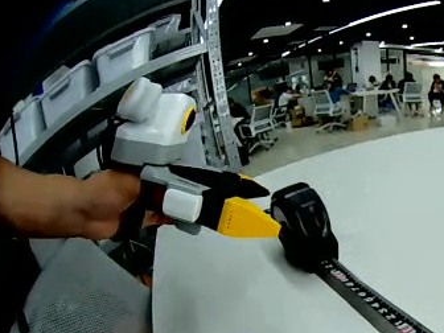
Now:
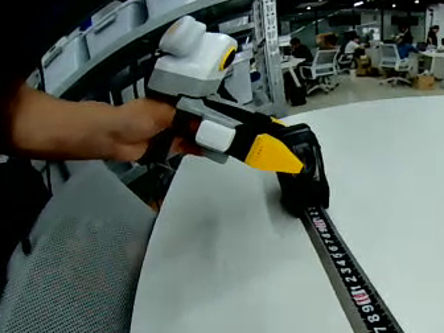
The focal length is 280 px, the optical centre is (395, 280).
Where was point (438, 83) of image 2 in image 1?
[372, 122]
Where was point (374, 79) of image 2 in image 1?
[310, 128]
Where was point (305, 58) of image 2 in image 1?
[243, 117]
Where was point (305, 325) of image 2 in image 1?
out of view
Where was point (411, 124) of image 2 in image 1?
[377, 169]
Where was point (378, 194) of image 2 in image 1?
[377, 239]
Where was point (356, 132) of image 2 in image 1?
[329, 185]
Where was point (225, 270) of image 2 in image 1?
[256, 332]
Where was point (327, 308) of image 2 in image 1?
out of view
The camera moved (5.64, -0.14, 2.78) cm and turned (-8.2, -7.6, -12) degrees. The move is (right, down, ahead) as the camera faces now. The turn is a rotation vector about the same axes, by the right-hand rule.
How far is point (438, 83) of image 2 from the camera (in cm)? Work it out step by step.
In image 1: (372, 122)
Lens distortion: too large to triangulate
Estimated depth ≈ 384.4 cm
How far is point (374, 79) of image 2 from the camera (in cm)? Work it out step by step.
In image 1: (310, 128)
Lens distortion: too large to triangulate
Estimated depth ≈ 404.8 cm
